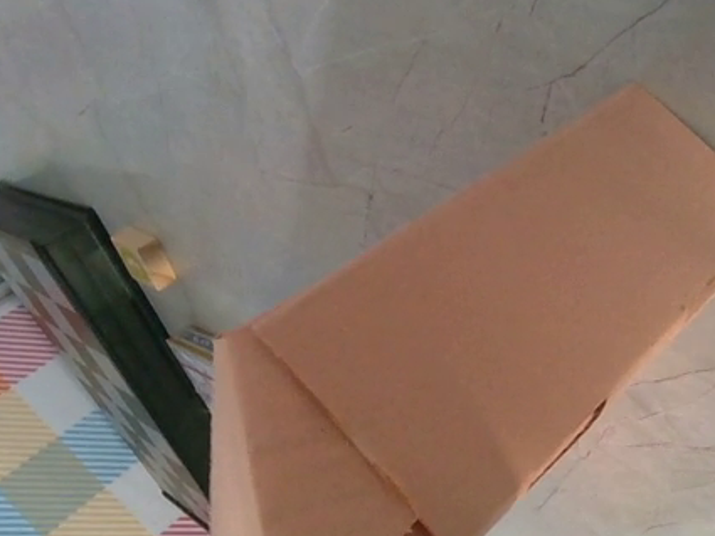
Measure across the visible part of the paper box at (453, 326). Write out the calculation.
Actual size: about 4.3 cm
Endpoints: (396, 233), (542, 471)
Apparent size = sqrt((542 - 396)^2 + (471 - 233)^2) = 279 px
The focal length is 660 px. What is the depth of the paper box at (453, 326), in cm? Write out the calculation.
Distance = focal length * actual size / apparent size = 660 * 4.3 / 279 = 10.2 cm
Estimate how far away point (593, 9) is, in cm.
13.2
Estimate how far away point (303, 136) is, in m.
0.222
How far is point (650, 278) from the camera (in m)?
0.114
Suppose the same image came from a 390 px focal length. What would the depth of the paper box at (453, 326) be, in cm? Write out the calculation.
Distance = focal length * actual size / apparent size = 390 * 4.3 / 279 = 6.0 cm
